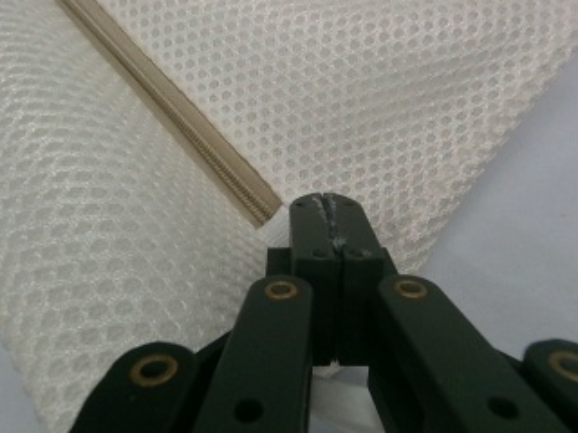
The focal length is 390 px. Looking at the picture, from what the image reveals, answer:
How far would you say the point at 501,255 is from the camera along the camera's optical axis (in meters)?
0.108

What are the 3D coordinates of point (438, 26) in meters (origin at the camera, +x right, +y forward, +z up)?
(0.040, 0.104, 0.051)

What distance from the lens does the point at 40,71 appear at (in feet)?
0.364

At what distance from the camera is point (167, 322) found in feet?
0.287

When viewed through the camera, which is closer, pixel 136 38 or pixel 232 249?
pixel 232 249

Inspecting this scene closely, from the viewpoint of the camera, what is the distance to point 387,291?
0.068 meters

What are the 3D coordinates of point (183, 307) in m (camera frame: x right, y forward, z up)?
(-0.024, 0.090, -0.021)

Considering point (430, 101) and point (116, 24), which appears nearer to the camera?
point (430, 101)

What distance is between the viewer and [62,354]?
0.273 ft

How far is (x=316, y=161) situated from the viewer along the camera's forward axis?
0.105 metres

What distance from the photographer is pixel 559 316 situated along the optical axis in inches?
3.98

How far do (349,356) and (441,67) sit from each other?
0.078 metres

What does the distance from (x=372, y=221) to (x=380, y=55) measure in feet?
0.155

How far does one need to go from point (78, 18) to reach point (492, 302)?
0.167m

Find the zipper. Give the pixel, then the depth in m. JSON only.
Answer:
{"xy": [179, 112], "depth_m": 0.120}

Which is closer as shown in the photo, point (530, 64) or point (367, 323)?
point (367, 323)

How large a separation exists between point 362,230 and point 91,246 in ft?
0.197

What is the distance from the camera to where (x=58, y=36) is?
130 millimetres
